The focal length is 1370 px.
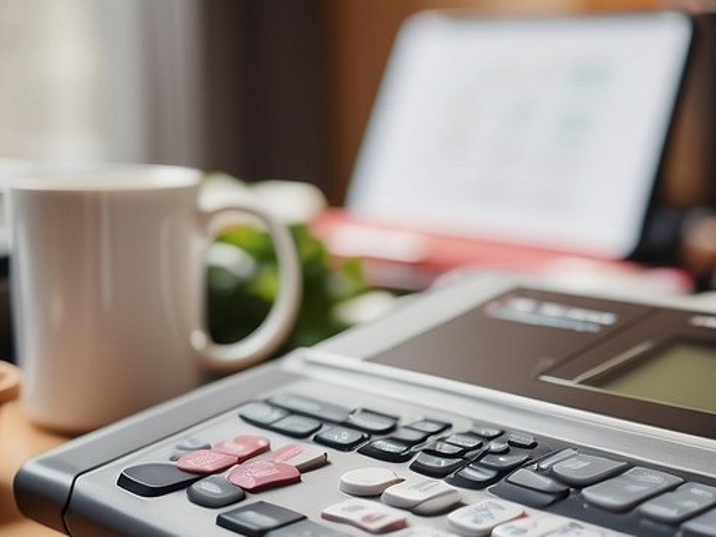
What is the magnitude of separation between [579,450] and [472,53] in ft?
3.74

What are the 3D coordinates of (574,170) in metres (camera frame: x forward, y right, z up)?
(1.34, 0.21, 0.10)

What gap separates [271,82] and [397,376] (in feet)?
8.15

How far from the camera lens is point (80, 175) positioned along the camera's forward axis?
707 mm

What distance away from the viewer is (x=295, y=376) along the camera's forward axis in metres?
0.57

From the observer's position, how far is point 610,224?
51.2 inches

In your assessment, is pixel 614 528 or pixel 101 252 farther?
pixel 101 252

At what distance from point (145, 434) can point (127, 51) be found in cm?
227

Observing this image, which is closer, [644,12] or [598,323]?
[598,323]

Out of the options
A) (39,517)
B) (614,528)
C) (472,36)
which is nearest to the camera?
(614,528)

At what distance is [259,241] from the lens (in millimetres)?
823

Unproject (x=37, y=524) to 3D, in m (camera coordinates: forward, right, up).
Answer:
(0.55, -0.12, -0.10)

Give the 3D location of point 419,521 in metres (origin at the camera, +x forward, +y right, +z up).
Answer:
(0.41, 0.02, -0.08)

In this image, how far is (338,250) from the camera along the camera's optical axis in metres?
1.28

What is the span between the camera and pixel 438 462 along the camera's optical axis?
447mm

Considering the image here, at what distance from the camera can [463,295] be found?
0.61m

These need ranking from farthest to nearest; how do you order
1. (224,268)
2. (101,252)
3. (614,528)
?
(224,268) → (101,252) → (614,528)

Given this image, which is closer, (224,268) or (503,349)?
(503,349)

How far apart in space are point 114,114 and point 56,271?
2.11m

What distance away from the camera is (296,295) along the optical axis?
701mm

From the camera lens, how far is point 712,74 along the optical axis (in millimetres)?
1659

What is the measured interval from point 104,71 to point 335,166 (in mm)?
598

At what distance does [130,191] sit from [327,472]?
0.24 meters
